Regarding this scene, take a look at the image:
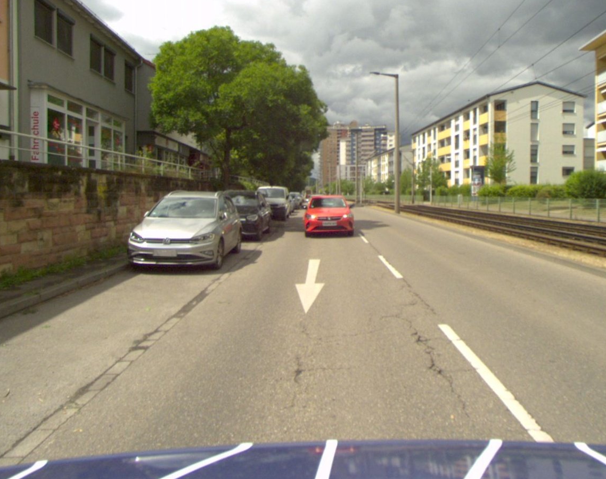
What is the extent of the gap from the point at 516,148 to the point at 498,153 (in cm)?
824

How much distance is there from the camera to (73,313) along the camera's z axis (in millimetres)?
7092

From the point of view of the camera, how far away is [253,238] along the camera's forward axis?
15.6 meters

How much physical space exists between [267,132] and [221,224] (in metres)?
9.07

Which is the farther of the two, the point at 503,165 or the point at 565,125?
the point at 565,125

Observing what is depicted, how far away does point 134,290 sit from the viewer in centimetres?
844

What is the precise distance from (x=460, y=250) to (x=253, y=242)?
679 centimetres

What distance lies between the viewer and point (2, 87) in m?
13.4

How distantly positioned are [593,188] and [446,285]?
26501 mm

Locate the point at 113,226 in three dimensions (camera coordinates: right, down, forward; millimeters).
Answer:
(-4189, -338, 11136)

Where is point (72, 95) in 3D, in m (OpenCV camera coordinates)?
(-7.99, -5.05, 17.08)

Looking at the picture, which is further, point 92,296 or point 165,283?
point 165,283

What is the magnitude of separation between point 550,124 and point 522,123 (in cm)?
351

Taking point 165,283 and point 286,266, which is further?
point 286,266

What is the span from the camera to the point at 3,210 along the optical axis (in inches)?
292

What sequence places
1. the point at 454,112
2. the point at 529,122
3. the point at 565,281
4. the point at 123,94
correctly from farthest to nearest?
the point at 454,112 > the point at 529,122 > the point at 123,94 > the point at 565,281

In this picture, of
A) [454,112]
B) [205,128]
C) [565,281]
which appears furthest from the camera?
[454,112]

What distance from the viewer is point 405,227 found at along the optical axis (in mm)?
20099

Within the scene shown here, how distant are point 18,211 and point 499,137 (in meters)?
59.1

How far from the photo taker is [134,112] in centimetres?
2345

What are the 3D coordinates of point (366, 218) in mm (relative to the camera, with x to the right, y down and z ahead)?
(3679, -1248, 27070)

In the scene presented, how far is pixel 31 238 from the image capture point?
811 centimetres

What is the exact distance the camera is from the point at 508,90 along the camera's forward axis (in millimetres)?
57230
